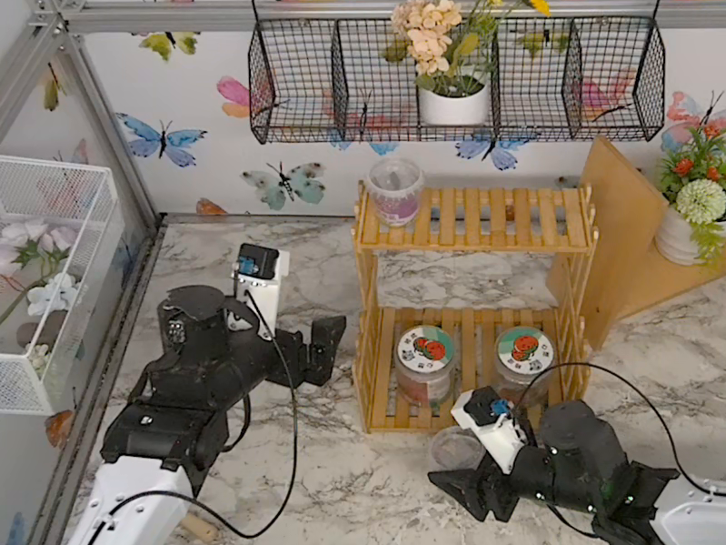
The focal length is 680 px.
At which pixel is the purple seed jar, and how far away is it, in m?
(395, 182), 0.807 m
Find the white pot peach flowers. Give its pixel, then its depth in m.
(448, 46), 0.842 m
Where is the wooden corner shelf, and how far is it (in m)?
(617, 267), 0.955 m
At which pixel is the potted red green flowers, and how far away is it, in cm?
(700, 180), 95.9 cm
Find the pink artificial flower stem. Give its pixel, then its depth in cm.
(30, 251), 75.9 cm
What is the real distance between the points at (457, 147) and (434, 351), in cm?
39.4
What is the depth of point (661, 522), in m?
0.613
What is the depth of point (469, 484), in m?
0.731
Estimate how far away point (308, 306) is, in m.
1.112
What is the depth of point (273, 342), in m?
0.691
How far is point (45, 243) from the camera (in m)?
0.754
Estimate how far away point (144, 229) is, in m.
1.259
